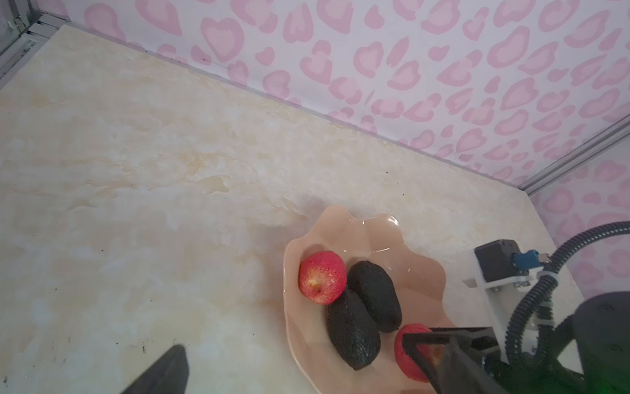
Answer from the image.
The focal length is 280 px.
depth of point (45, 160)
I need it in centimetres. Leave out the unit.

31.6

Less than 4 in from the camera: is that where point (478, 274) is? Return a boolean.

False

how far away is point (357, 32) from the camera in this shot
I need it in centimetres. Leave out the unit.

49.9

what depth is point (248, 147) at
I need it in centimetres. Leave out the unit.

45.6

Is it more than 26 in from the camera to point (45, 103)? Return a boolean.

False

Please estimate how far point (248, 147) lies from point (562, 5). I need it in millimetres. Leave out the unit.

579

